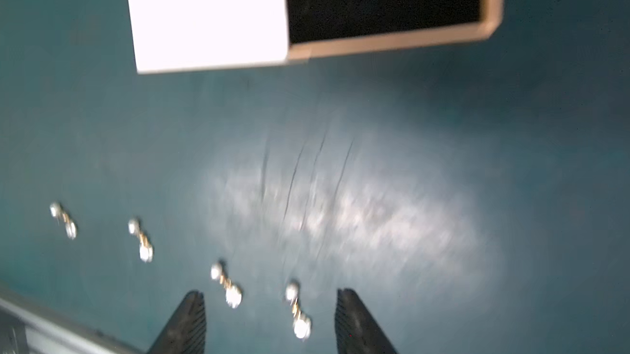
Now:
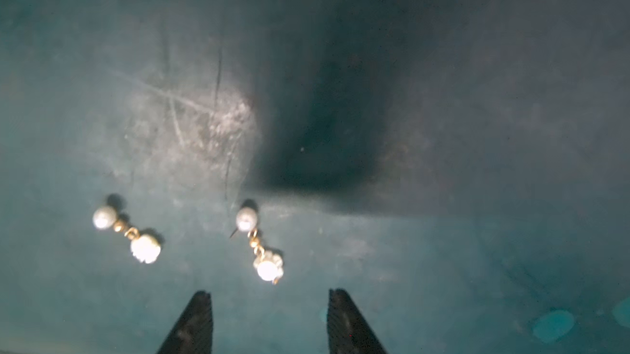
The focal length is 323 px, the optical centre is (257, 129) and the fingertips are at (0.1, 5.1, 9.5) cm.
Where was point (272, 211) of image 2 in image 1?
[308, 289]
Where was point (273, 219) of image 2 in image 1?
[308, 295]
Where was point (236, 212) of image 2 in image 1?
[287, 285]
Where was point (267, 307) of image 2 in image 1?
out of view
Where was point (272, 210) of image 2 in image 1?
[308, 289]
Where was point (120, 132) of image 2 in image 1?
[234, 223]
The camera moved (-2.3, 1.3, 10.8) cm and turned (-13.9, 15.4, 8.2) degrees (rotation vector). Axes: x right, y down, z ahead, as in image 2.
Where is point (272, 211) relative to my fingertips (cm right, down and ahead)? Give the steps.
Match in image 1: (308, 289)
Lens distortion: small, but non-square pixels can throw off triangulation
Depth by eye ≈ 12.3 cm
Right of the camera ≈ 0.6 cm
Down from the camera ≈ 2.9 cm
From the fingertips = (right, down, depth) - fingertips = (0.6, 2.9, 12.3) - (0.1, 5.1, 9.5) = (0.5, -2.2, 2.8) cm
Between the fingers? no
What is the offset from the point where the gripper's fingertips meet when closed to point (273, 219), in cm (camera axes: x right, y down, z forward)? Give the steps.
Match in image 1: (308, 295)
Lens distortion: small, but non-square pixels can throw off triangulation
Depth by eye ≈ 12.5 cm
Right of the camera ≈ 0.6 cm
Down from the camera ≈ 3.3 cm
From the fingertips = (right, down, depth) - fingertips = (0.6, 3.3, 12.5) - (0.1, 5.1, 9.5) = (0.5, -1.8, 3.0) cm
Between the fingers? no
